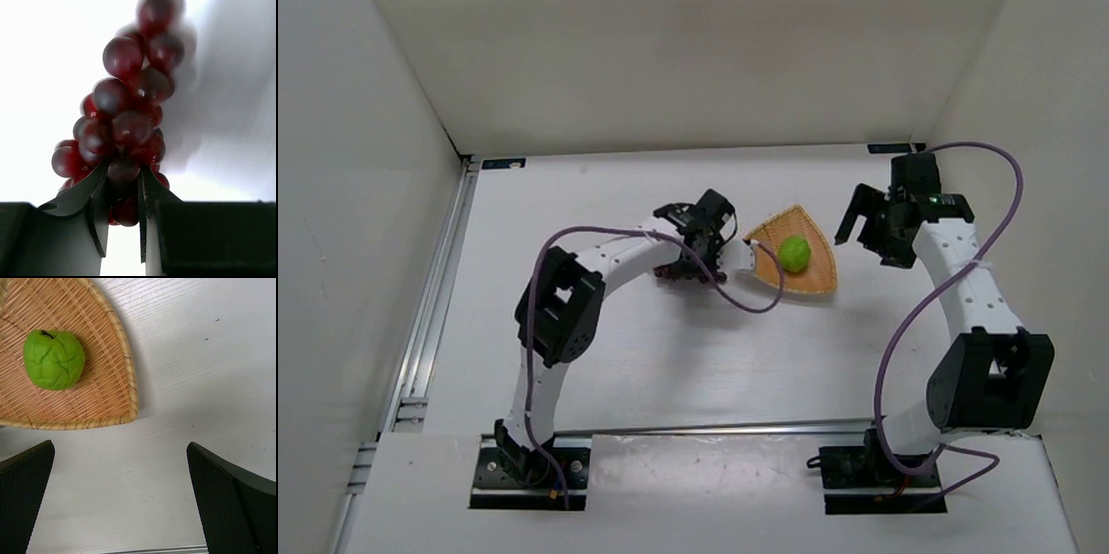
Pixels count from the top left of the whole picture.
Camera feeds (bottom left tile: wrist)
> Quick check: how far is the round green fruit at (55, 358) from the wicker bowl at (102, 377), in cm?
I get 6.8 cm.
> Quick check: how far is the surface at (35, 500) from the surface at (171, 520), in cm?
I get 28.6 cm.
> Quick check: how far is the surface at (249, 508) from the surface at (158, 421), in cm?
I get 22.9 cm.
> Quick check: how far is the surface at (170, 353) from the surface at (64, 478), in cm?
I get 25.6 cm.
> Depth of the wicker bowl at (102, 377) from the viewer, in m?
I'd say 0.283 m.
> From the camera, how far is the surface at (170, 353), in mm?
I'd say 270 mm.
